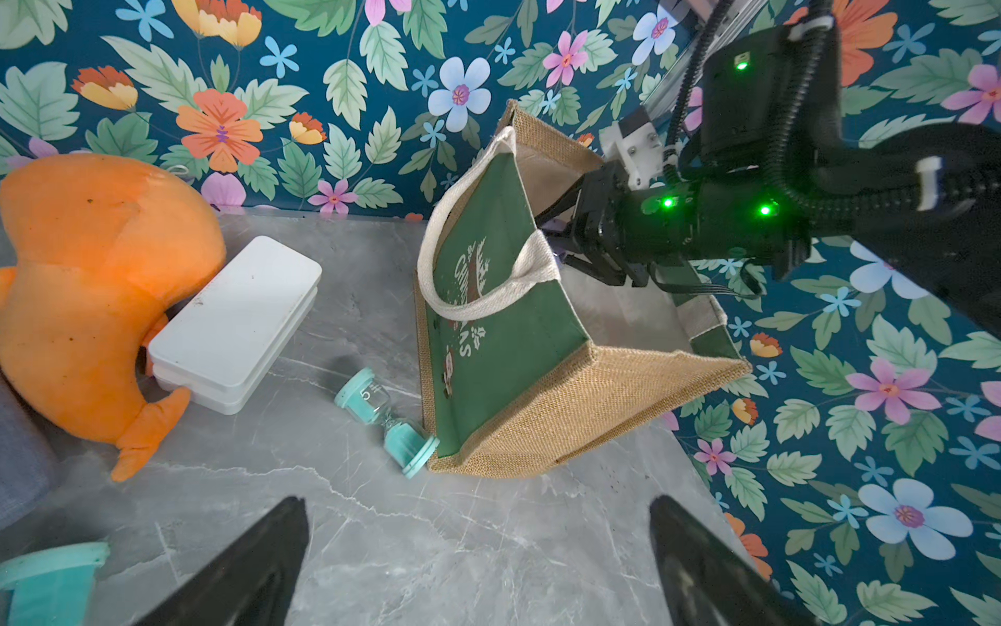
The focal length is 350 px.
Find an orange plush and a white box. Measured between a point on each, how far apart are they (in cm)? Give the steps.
Orange plush: at (116, 236), depth ≈ 24.4 cm
White box: at (214, 353), depth ≈ 26.5 cm
Offset in the image plane ≈ 9.5 cm
Depth offset = 26.5 - 24.4 = 2.1 cm
Straight-line distance = sqrt(offset in the image plane^2 + depth offset^2) = sqrt(9.5^2 + 2.1^2) = 9.7 cm
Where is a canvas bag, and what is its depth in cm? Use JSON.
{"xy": [558, 359], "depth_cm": 22.2}
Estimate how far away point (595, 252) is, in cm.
29.2
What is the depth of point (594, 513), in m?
0.426
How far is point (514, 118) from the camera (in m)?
0.310
